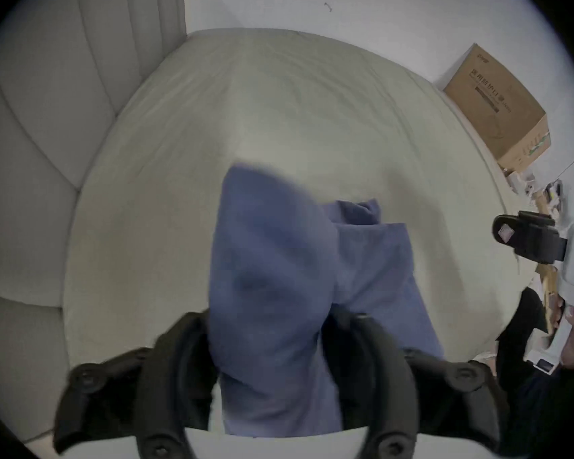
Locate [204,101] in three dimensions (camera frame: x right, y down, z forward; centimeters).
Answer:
(-12.5, -19.9, 23.5)

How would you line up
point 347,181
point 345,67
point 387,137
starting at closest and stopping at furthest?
point 347,181
point 387,137
point 345,67

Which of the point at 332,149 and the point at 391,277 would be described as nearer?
the point at 391,277

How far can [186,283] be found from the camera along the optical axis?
147mm

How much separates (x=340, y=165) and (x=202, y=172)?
165mm

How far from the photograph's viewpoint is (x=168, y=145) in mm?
195

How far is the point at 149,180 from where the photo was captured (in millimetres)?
174

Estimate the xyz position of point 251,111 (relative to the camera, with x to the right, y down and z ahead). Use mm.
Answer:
(-49, -171, 239)

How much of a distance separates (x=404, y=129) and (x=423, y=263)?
0.277m

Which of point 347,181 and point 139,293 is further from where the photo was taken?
point 347,181

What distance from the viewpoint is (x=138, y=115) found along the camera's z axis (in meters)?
0.208

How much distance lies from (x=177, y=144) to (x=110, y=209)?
0.113 m

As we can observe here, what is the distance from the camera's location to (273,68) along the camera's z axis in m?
0.309

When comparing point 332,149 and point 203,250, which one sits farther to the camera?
point 332,149

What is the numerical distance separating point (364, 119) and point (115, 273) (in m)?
0.417

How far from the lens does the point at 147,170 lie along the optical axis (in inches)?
7.00

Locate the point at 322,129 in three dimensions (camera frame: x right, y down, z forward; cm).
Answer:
(5.3, -14.2, 24.8)

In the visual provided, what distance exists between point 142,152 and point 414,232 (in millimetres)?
364

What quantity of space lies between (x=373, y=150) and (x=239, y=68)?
0.310m

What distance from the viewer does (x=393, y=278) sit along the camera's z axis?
0.566 feet

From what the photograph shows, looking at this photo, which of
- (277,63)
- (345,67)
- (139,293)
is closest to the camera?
(139,293)

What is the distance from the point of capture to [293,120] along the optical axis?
0.245 meters

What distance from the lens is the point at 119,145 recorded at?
18.4 centimetres
